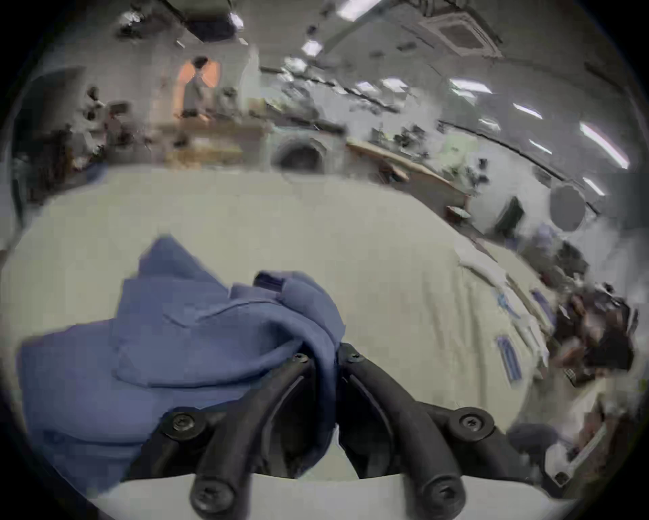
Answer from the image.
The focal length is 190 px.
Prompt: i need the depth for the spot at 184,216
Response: approximately 13.8 in

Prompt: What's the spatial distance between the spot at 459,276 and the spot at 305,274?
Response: approximately 19.8 in

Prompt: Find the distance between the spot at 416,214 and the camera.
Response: approximately 33.3 in

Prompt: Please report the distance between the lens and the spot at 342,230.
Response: approximately 19.6 in

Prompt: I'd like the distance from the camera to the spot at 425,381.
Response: approximately 9.5 in

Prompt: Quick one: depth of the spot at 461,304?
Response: approximately 16.4 in

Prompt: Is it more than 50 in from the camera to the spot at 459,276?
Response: no

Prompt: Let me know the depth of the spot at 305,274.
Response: approximately 13.4 in

